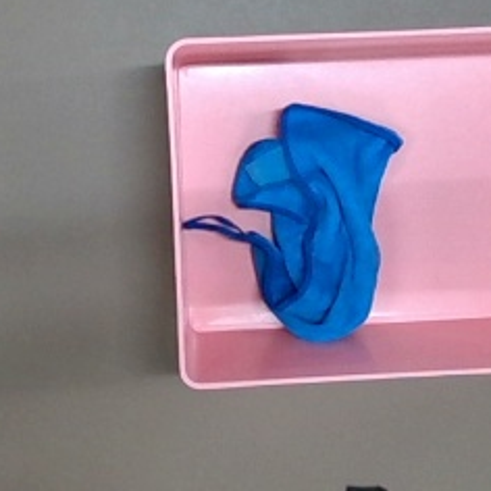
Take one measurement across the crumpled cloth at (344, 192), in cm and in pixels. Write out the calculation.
True size: about 16.0 cm
Edges: (261, 285), (397, 134)
Size in the image = sqrt((397 - 261)^2 + (285 - 134)^2) = 203 px
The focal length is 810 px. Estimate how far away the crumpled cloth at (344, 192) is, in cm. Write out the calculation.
Depth = focal length * true size / size in the image = 810 * 16.0 / 203 = 63.8 cm
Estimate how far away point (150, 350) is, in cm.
66.4
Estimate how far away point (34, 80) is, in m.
0.631
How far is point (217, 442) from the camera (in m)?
0.676
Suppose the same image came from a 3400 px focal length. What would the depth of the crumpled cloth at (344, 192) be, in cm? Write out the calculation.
Depth = focal length * true size / size in the image = 3400 * 16.0 / 203 = 268.0 cm
